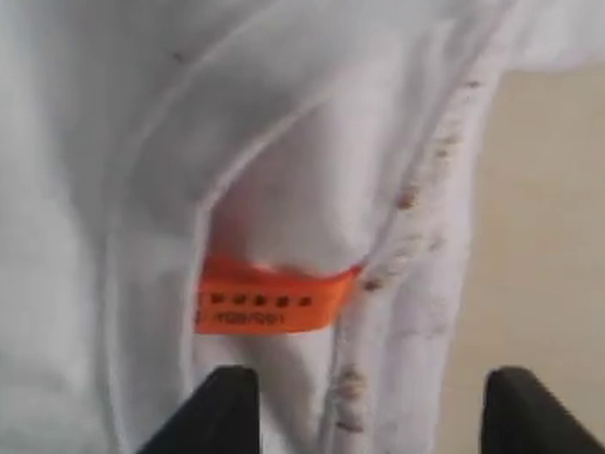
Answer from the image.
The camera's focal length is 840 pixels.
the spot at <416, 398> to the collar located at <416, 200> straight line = 50 mm
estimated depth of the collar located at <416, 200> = 200 mm
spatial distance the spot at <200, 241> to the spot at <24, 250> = 38 mm
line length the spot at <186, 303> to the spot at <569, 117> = 105 mm
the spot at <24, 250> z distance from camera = 194 mm
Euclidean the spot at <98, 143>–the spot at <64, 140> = 7 mm
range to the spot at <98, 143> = 193 mm
